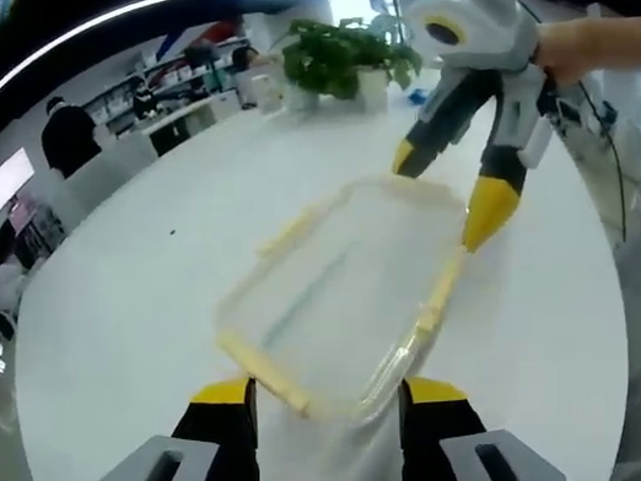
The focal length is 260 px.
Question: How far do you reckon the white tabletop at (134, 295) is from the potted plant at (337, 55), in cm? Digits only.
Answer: 62.2

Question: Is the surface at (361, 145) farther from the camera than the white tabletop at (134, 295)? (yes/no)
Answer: Yes

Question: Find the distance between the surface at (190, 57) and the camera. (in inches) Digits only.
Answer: 117.4

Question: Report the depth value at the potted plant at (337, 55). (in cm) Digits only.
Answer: 50.3

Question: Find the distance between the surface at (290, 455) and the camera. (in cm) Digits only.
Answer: 12.6

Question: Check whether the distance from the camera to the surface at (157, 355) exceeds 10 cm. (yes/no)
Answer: Yes

